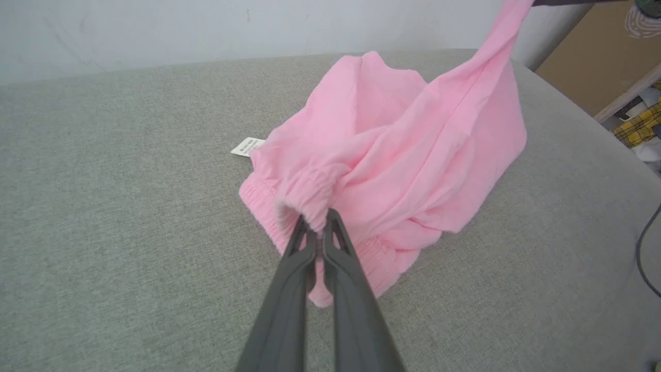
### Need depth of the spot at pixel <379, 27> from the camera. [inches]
21.2

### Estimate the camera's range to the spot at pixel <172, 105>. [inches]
9.5

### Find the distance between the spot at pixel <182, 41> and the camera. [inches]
15.9

